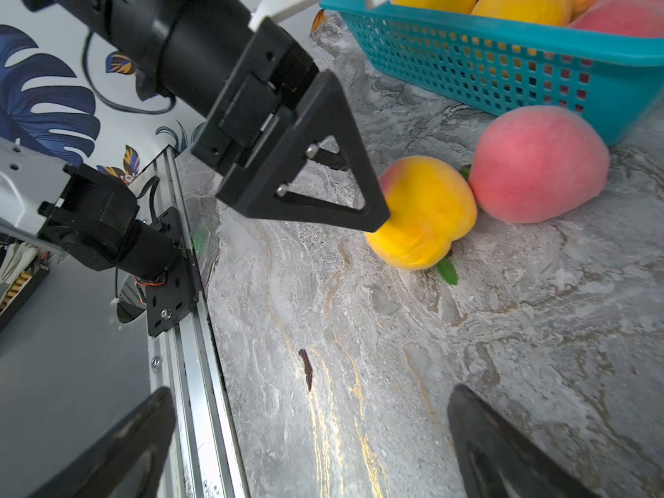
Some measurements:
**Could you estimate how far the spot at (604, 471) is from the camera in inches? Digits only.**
6.3

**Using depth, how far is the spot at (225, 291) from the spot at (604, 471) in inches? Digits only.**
12.8

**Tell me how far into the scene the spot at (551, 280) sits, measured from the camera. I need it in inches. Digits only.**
8.1

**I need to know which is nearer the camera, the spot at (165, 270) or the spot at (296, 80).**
spot at (296, 80)

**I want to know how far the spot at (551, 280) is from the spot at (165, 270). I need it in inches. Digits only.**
16.0

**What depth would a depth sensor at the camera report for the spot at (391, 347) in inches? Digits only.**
8.9

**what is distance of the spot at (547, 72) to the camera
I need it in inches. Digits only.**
7.7

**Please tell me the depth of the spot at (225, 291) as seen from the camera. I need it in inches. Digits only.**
12.8

